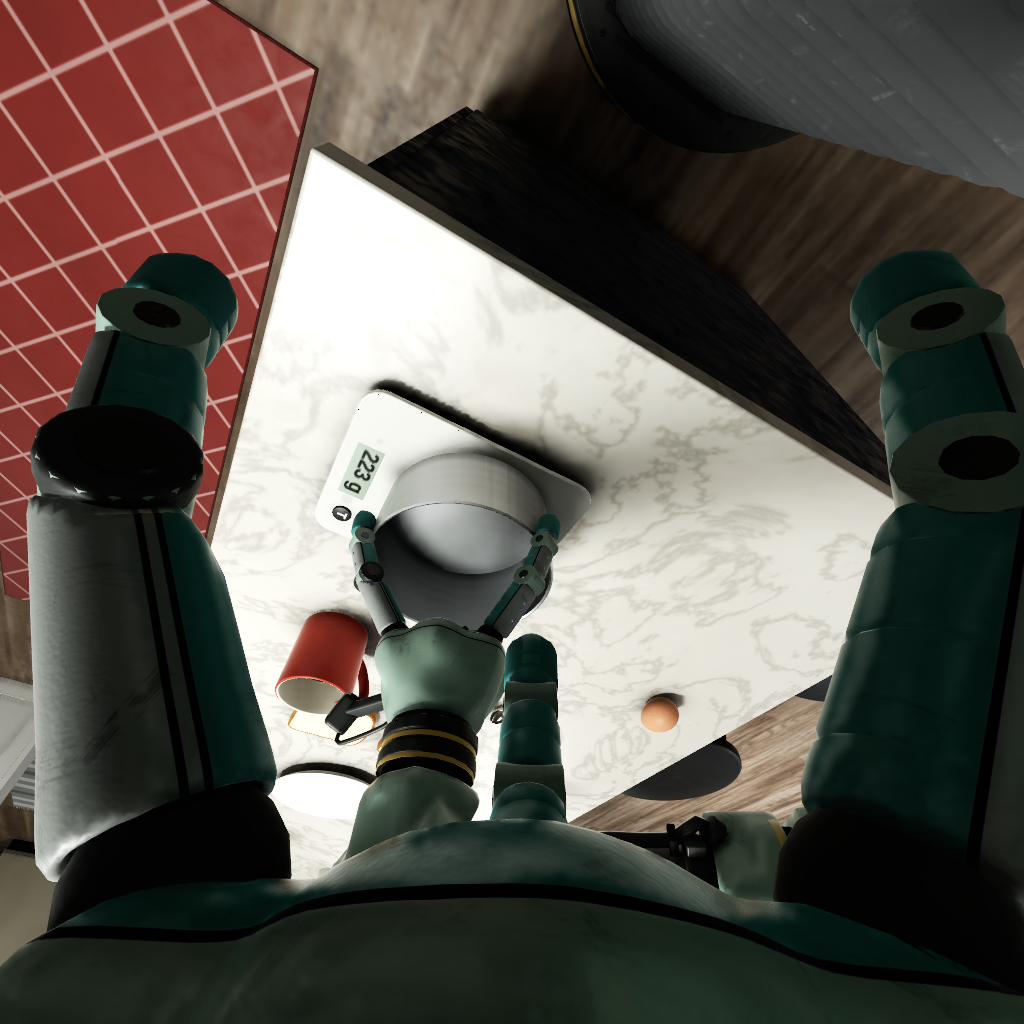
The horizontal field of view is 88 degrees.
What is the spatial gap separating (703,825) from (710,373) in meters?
0.386

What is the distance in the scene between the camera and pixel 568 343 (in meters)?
0.400

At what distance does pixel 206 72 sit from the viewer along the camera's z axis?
101.2cm

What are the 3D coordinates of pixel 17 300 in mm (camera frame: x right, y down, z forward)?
(-1236, -529, 1317)

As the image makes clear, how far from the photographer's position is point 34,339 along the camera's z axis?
138.2cm

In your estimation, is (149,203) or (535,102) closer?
(535,102)

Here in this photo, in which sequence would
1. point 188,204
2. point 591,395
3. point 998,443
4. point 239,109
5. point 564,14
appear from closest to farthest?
1. point 998,443
2. point 591,395
3. point 564,14
4. point 239,109
5. point 188,204

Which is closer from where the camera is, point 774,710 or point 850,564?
point 850,564

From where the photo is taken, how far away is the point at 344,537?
0.543 m

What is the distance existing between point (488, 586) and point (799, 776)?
311.0cm

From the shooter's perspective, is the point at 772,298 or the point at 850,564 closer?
the point at 850,564

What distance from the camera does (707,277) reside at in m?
1.013

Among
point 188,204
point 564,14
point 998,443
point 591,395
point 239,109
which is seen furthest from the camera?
point 188,204

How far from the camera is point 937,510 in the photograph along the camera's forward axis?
62 millimetres

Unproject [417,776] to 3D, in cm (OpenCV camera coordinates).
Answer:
(-5.0, 14.1, 28.1)

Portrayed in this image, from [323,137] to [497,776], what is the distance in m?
1.315

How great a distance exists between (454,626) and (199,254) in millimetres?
1309

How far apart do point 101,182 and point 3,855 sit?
520.5 cm

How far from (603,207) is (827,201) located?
0.548 m

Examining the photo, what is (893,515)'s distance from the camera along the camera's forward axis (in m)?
0.067

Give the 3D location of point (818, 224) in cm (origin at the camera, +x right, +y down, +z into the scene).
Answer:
(66.4, -62.3, 114.1)

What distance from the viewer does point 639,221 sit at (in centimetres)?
107.5

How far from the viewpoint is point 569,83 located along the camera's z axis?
3.298ft
